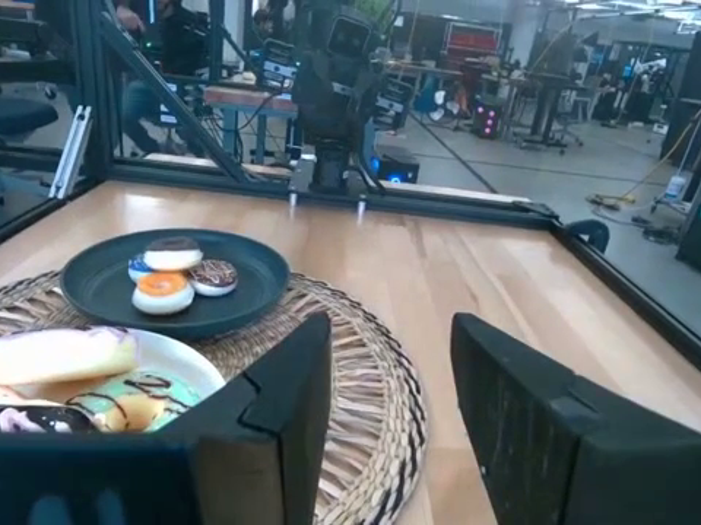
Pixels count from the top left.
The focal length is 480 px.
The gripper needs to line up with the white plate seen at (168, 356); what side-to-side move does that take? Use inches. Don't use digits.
left: five inches
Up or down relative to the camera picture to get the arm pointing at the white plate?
down
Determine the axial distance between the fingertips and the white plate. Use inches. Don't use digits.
seven inches
